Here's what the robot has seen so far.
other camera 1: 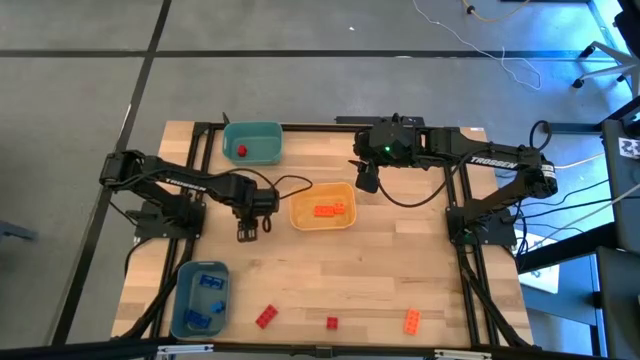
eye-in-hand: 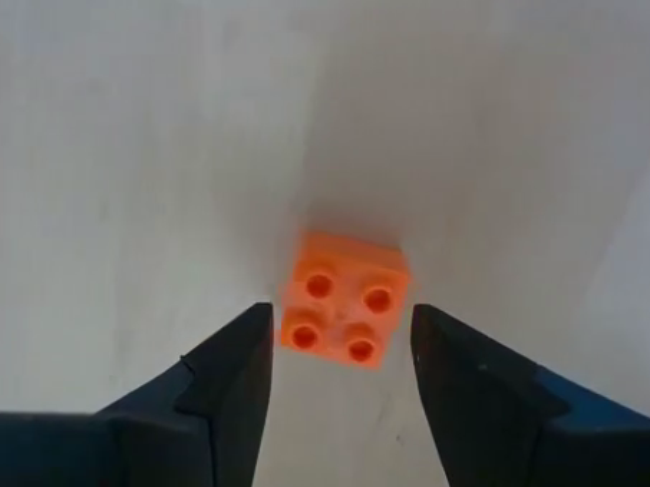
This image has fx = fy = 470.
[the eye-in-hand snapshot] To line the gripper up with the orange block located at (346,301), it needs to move 0.4 centimetres to the right.
